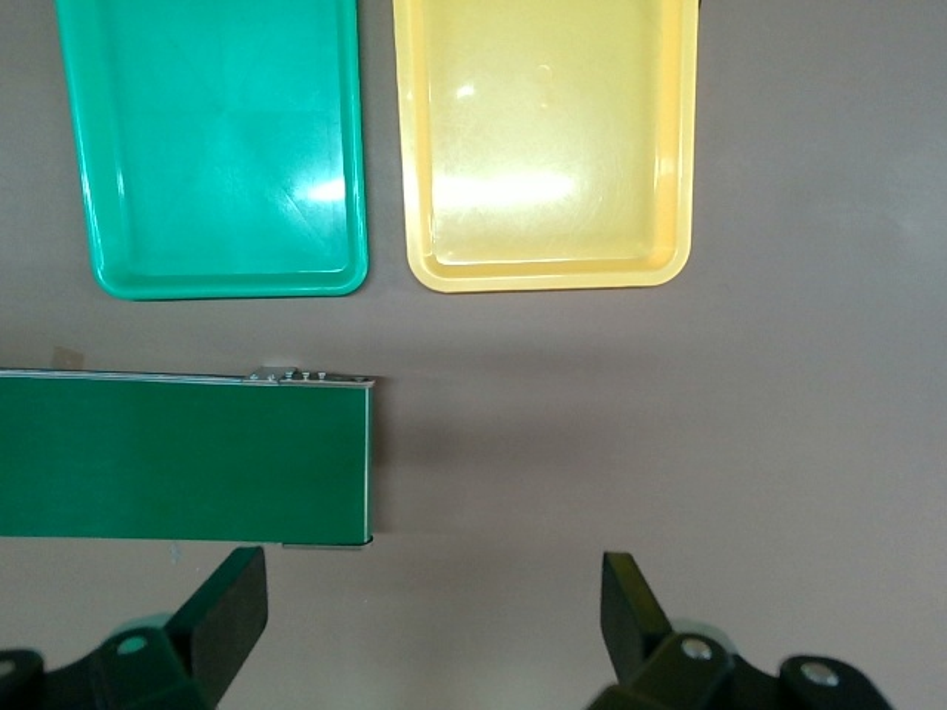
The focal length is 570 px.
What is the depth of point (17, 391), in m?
0.49
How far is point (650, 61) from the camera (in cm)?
52.7
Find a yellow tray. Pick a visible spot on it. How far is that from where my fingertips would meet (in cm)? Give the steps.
Where the fingertips would meet: pixel (439, 565), depth ≈ 16.4 cm
Yellow tray: pixel (546, 142), depth ≈ 53.8 cm
Ahead = object depth - fingertip depth = 53.8 - 16.4 = 37.4 cm
Right of the fingertips ≈ 7.6 cm
Down from the fingertips ≈ -26.2 cm
Distance = sqrt(ahead^2 + right^2 + down^2) = sqrt(37.4^2 + 7.6^2 + (-26.2)^2) = 46.3 cm
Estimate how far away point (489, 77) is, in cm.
52.5
